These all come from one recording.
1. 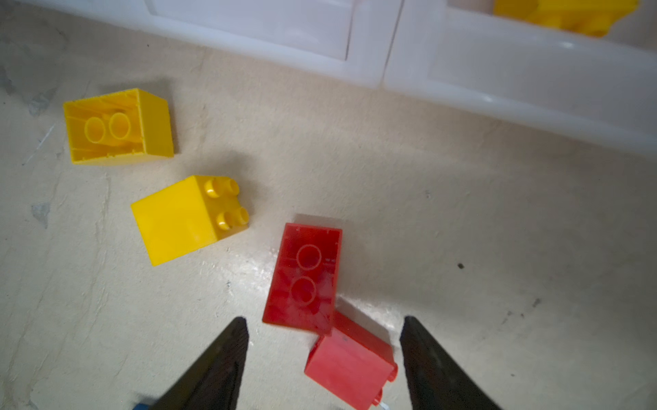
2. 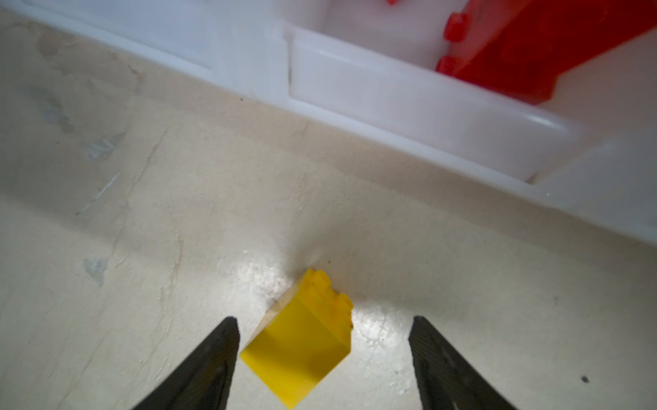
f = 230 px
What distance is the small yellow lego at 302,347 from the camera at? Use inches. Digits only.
3.9
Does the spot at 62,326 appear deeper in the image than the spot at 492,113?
yes
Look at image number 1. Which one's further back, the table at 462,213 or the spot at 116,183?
spot at 116,183
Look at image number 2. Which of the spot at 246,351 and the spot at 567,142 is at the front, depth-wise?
spot at 567,142
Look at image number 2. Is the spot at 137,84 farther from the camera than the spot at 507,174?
yes
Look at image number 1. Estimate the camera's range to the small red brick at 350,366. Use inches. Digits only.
4.9
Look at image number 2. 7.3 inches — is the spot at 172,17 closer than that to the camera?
yes
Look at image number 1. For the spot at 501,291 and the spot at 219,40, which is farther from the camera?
spot at 501,291
